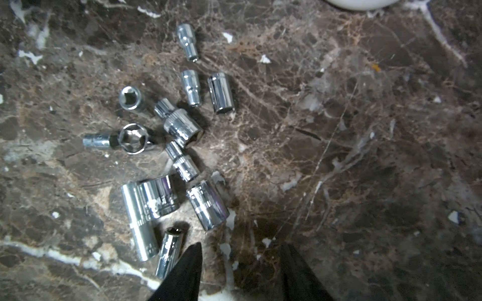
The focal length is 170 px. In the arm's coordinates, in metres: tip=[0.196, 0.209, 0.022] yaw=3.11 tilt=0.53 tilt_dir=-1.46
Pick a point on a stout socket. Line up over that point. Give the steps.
Stout socket: pixel (207, 206)
Going straight down, the gripper lands at: (241, 239)
Gap right in the image ~ -0.018 m
Gap up in the image ~ 0.023 m
Image right, in the arm's axes = (cos(yaw), sin(yaw)) = (cos(3.11), sin(3.11)) = (-1.000, 0.032)
Image up, in the arm's axes = (-sin(yaw), cos(yaw)) = (-0.032, -1.000)
Move = gap right * image right + gap up * image up = -0.018 * (-1.000, 0.032) + 0.023 * (-0.032, -1.000) = (0.017, -0.024) m
New position = tip + move = (0.196, 0.209) + (0.017, -0.024) = (0.213, 0.185) m
Length of the move = sqrt(0.017**2 + (-0.024)**2) = 0.029 m
Lined up to begin with (within 0.02 m)? 0.029 >= 0.02, so no
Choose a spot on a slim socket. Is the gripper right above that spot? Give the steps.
Slim socket: pixel (168, 252)
Going straight down, the gripper lands at: (241, 239)
Gap right in the image ~ -0.044 m
Gap up in the image ~ -0.004 m
Image right, in the arm's axes = (cos(yaw), sin(yaw)) = (cos(3.11), sin(3.11)) = (-1.000, 0.032)
Image up, in the arm's axes = (-sin(yaw), cos(yaw)) = (-0.032, -1.000)
Move = gap right * image right + gap up * image up = -0.044 * (-1.000, 0.032) + (-0.004) * (-0.032, -1.000) = (0.044, 0.003) m
New position = tip + move = (0.196, 0.209) + (0.044, 0.003) = (0.240, 0.212) m
Length of the move = sqrt(0.044**2 + 0.003**2) = 0.044 m
Lined up (within 0.02 m)? 0.044 >= 0.02, so no
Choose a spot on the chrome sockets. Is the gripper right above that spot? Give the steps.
Chrome sockets: pixel (182, 127)
Going straight down, the gripper lands at: (241, 239)
Gap right in the image ~ -0.033 m
Gap up in the image ~ 0.064 m
Image right, in the arm's axes = (cos(yaw), sin(yaw)) = (cos(3.11), sin(3.11)) = (-1.000, 0.032)
Image up, in the arm's axes = (-sin(yaw), cos(yaw)) = (-0.032, -1.000)
Move = gap right * image right + gap up * image up = -0.033 * (-1.000, 0.032) + 0.064 * (-0.032, -1.000) = (0.031, -0.065) m
New position = tip + move = (0.196, 0.209) + (0.031, -0.065) = (0.227, 0.144) m
Length of the move = sqrt(0.031**2 + (-0.065)**2) = 0.072 m
Lined up (within 0.02 m)? 0.072 >= 0.02, so no
